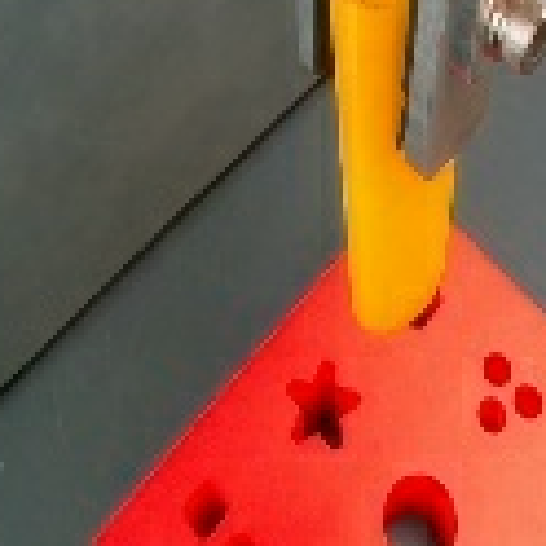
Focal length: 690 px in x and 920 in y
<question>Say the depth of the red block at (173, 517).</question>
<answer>The camera sees the red block at (173, 517) at a depth of 34.4cm.</answer>
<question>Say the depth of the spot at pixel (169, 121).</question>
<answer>The camera sees the spot at pixel (169, 121) at a depth of 45.3cm.</answer>
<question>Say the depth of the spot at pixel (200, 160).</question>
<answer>The camera sees the spot at pixel (200, 160) at a depth of 46.7cm.</answer>
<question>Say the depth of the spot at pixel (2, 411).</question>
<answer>The camera sees the spot at pixel (2, 411) at a depth of 42.9cm.</answer>
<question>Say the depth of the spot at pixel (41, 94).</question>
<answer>The camera sees the spot at pixel (41, 94) at a depth of 41.7cm.</answer>
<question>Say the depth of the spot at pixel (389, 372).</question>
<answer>The camera sees the spot at pixel (389, 372) at a depth of 36.2cm.</answer>
